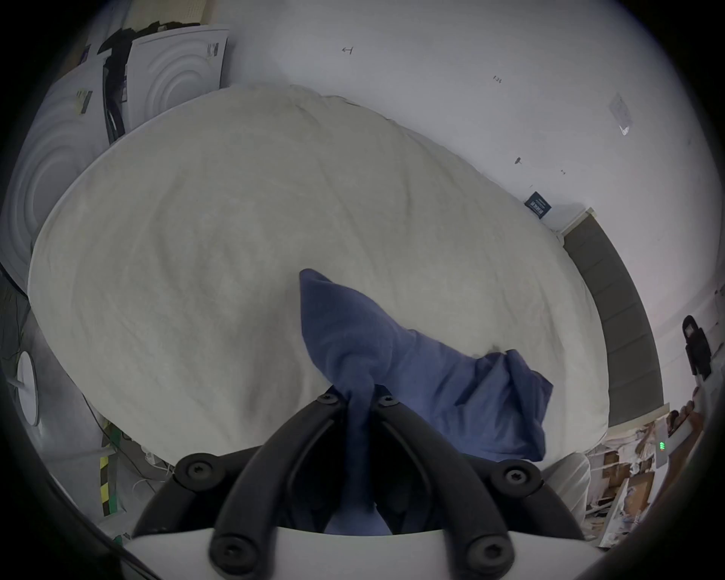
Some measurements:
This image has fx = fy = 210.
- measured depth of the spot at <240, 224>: 0.241 m.
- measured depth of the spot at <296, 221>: 0.275 m.
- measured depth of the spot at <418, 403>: 0.202 m.
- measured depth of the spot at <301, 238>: 0.265 m.
